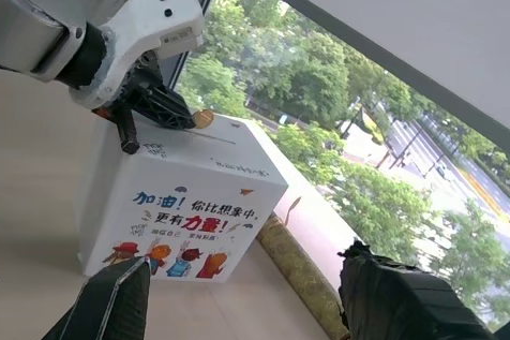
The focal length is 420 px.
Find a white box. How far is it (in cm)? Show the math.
Pixel: (186, 202)
Edges: (80, 194), (278, 200)
Apparent size = √((278 − 80)² + (200 − 194)²) = 198 px
Physical size ≈ 22.9 cm
Distance = focal length × physical size ÷ apparent size = 420 × 22.9 ÷ 198 = 48.6 cm
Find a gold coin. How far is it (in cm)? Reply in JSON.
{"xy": [204, 117], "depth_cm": 48.4}
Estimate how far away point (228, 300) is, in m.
0.510
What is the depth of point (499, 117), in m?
0.580
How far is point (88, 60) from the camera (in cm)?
34.7
